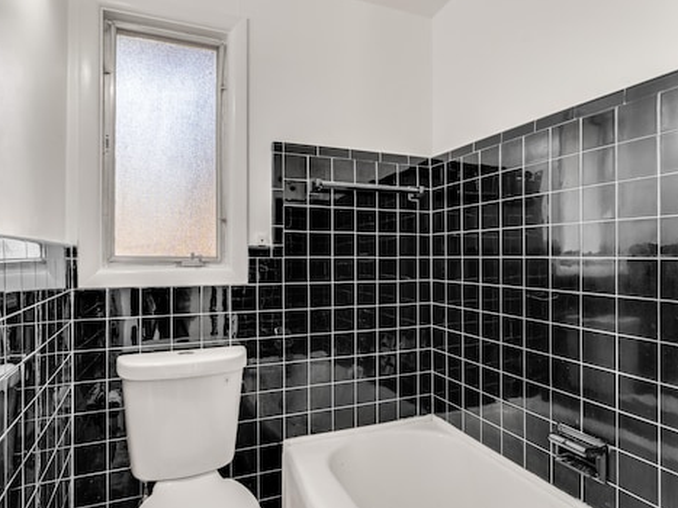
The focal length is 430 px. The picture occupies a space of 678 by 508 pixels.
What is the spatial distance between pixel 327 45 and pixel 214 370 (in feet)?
4.97

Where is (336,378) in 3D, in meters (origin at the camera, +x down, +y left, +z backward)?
(0.56, 0.02, -1.98)

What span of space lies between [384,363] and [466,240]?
2.29 ft

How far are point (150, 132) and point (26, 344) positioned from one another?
1.04 meters

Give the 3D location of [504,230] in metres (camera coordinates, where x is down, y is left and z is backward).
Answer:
(-0.10, -0.66, -1.76)

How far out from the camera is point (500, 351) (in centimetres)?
178

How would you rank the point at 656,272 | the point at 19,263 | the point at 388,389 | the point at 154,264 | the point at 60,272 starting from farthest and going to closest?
the point at 388,389 > the point at 154,264 > the point at 60,272 > the point at 656,272 > the point at 19,263

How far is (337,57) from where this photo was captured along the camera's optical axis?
2.02 meters

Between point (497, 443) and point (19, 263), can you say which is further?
point (497, 443)

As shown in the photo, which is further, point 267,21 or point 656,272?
point 267,21

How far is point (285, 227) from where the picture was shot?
189 cm

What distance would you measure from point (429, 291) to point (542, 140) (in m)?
0.90

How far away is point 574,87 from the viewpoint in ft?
4.83

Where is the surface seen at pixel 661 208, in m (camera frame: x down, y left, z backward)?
(-0.13, -0.88, -1.21)

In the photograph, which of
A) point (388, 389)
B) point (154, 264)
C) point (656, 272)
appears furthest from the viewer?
point (388, 389)

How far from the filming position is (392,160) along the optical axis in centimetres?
210

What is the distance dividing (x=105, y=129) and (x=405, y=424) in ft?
6.09

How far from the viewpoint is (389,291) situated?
209 centimetres

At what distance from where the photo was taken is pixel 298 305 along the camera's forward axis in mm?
1909

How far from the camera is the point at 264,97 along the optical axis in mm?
1889

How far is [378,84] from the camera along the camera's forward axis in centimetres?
209

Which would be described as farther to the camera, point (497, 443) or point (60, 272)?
point (497, 443)

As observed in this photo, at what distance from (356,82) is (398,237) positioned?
77 centimetres
